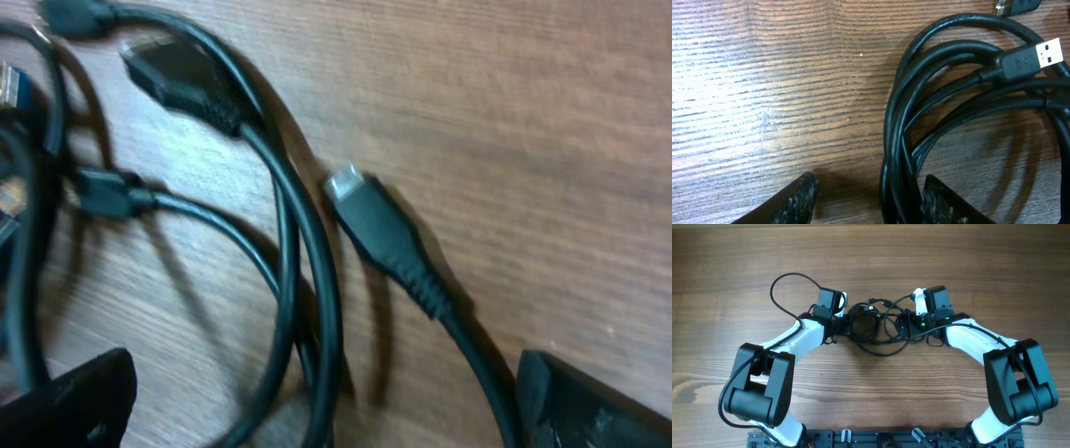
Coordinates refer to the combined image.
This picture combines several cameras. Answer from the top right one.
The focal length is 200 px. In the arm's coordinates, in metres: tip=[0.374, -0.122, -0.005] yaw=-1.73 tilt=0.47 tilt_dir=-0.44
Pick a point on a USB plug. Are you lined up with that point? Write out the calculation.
USB plug: at (1036, 57)
Where the gripper would land: (867, 178)
Gap right in the picture: about 0.079 m
Gap up in the picture: about 0.060 m
Picture right, in the arm's axes = (cos(yaw), sin(yaw)) = (cos(-1.73), sin(-1.73)) = (-0.159, -0.987)
Picture up, in the arm's axes = (-sin(yaw), cos(yaw)) = (0.987, -0.159)
Move = gap right * picture right + gap up * picture up = 0.079 * (-0.159, -0.987) + 0.060 * (0.987, -0.159) = (0.047, -0.088) m
New position = tip + move = (0.374, -0.122) + (0.047, -0.088) = (0.421, -0.210) m
Distance to move = sqrt(0.047^2 + (-0.088)^2) = 0.100 m
Lined up (within 0.02 m)? 0.100 >= 0.02, so no
